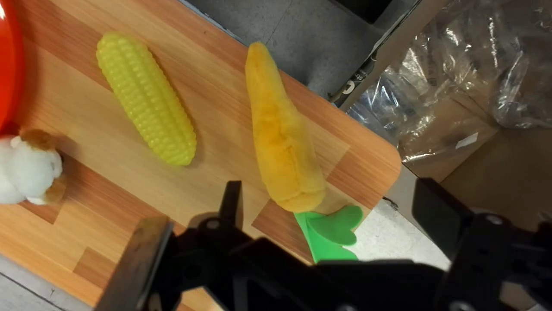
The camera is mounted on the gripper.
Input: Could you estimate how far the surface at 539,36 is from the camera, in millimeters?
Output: 664 mm from the camera.
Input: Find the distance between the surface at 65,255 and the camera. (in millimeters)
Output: That's 256 mm.
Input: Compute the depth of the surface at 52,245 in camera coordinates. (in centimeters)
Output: Around 25.5 cm.
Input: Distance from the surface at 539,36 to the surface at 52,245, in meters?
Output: It comes to 0.899 m.
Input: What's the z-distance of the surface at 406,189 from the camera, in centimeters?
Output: About 48.7 cm from the camera.
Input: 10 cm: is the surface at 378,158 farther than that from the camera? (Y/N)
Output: Y
